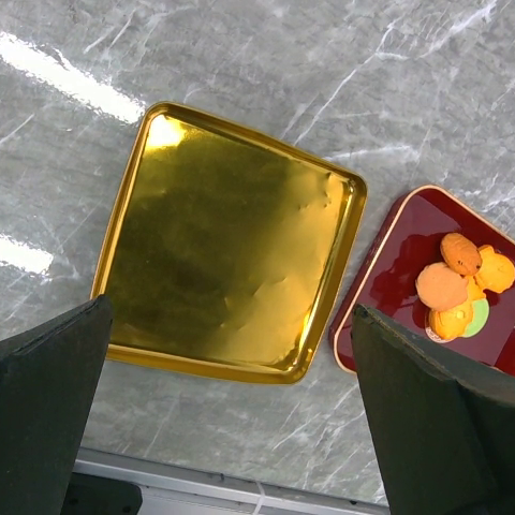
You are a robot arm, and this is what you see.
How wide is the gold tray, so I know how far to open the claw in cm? About 18 centimeters
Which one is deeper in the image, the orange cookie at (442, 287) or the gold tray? The orange cookie
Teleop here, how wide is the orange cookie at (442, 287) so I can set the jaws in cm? About 4 centimeters
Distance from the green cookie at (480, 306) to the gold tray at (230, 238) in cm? About 25 centimeters
